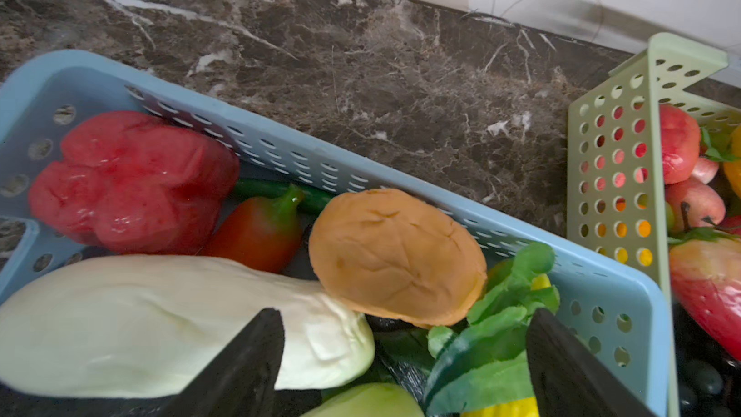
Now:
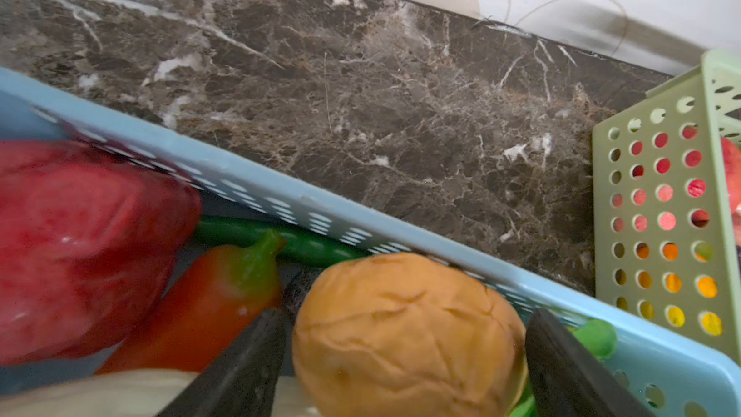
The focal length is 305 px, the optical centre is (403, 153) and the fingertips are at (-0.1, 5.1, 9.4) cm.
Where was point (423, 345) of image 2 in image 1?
[393, 243]
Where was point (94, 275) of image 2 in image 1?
[179, 198]
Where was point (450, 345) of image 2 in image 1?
[412, 247]
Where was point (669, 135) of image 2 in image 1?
[624, 108]
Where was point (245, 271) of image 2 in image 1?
[275, 213]
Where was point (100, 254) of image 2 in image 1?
[183, 184]
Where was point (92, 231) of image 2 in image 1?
[178, 168]
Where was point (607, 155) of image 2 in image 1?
[578, 128]
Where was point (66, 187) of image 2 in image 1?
[161, 139]
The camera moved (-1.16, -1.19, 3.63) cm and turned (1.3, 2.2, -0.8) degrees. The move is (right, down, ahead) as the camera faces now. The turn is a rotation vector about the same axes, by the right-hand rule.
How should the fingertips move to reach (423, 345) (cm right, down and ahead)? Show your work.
In image 1: (393, 243)
Lens distortion: small
With the camera's turn undone = (393, 243) rotated by (-1.3, -2.2, 0.8) degrees = (380, 251)
Shift in y = 251 − 345 = -94 px
Pixels from centre = 251 − 153 = 98 px
Depth = (focal length × move down − pixels from centre × move ahead) / shift = (305 × (-1.19) − 98 × 3.63) / (-94) = (-362.95 − 355.74) / (-94) = -718.69 / (-94) = 7.6 cm
Right of the camera ≈ 0.5 cm
Down from the camera ≈ 4.5 cm
Offset = (right, down, depth) − fingertips = (0.5, 4.5, 7.6) − (-0.1, 5.1, 9.4) = (0.6, -0.6, -1.8) cm
Between the fingers? maybe
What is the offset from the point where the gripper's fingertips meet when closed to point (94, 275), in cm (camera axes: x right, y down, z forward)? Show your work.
In image 1: (179, 198)
Lens distortion: small
With the camera's turn undone = (179, 198) rotated by (-1.3, -2.2, 0.8) degrees = (159, 203)
Shift in y = 203 − 275 = -72 px
Pixels from centre = 203 − 153 = 50 px
Depth = (focal length × move down − pixels from centre × move ahead) / shift = (305 × (-1.19) − 50 × 3.63) / (-72) = (-362.95 − 181.5) / (-72) = -544.45 / (-72) = 7.6 cm
Right of the camera ≈ -7.7 cm
Down from the camera ≈ 2.8 cm
Offset = (right, down, depth) − fingertips = (-7.7, 2.8, 7.6) − (-0.1, 5.1, 9.4) = (-7.6, -2.3, -1.8) cm
Between the fingers? no
